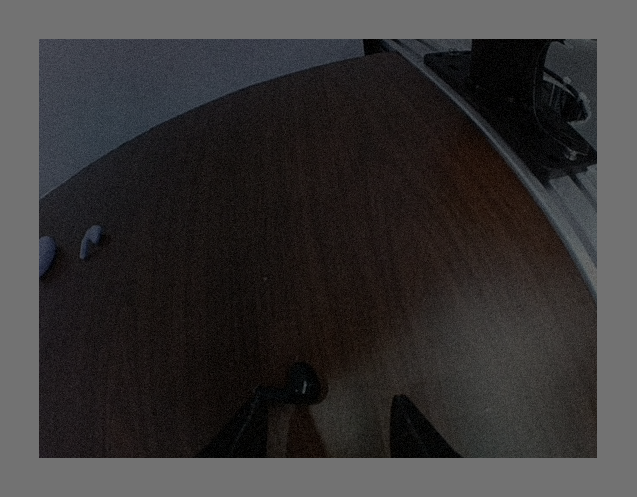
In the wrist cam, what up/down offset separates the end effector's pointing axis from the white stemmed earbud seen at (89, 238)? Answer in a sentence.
In the gripper's frame, the white stemmed earbud seen at (89, 238) sits relative to its pointing line, up or down, at 1.8 cm up.
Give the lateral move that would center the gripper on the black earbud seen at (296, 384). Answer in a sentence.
The side offset from the fingertips to the black earbud seen at (296, 384) works out to 1.3 cm to the left.
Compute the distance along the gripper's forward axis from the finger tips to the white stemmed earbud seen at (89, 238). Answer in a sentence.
In the pointing direction, the distance still to close between the jaws and the white stemmed earbud seen at (89, 238) is 12.9 cm.
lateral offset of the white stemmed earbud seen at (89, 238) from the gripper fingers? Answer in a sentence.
To be in line with the white stemmed earbud seen at (89, 238), the fingertips should slide 21.5 cm to the left.
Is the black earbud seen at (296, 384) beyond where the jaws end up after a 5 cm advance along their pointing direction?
no
